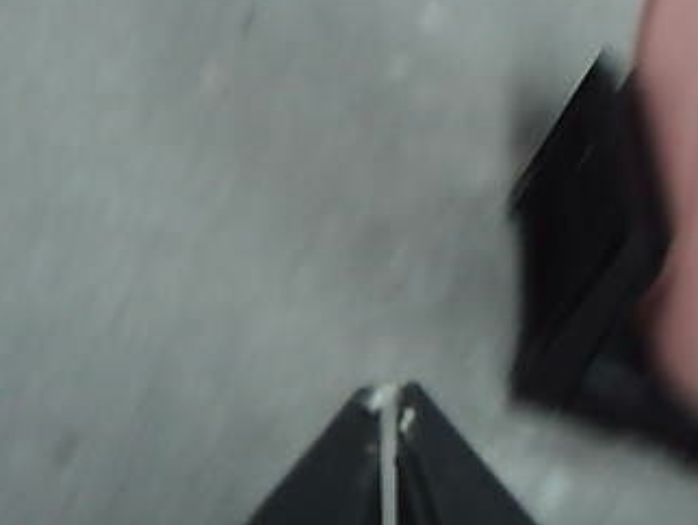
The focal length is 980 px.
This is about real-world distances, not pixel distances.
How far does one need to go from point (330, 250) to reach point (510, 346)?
0.08 m

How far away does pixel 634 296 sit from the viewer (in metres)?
0.31

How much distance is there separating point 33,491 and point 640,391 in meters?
0.20

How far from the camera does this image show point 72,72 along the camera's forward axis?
1.260 ft

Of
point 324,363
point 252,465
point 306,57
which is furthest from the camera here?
point 306,57

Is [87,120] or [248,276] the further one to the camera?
[87,120]

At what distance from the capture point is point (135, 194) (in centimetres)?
34.7

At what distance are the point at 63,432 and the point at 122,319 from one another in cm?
4.5

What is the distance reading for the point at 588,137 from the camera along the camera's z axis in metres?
0.38

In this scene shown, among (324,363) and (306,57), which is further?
(306,57)

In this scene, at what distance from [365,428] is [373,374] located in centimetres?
22.0

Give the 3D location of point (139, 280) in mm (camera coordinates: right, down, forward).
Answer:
(-67, 6, 319)

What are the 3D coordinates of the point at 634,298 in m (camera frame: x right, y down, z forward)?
(0.091, 0.011, 0.312)

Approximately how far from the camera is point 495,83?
0.52 meters

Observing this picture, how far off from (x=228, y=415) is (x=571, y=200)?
0.521ft

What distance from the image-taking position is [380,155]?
1.396 ft

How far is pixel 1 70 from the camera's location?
1.206ft

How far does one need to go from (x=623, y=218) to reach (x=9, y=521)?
19.7 cm

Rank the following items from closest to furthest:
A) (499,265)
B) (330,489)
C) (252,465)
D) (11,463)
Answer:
(330,489)
(11,463)
(252,465)
(499,265)

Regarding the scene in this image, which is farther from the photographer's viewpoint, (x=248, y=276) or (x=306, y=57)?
(x=306, y=57)

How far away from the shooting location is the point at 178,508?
0.27 metres

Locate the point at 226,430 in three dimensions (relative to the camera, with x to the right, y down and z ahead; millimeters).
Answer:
(-35, 48, 291)

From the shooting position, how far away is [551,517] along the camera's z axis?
315 mm
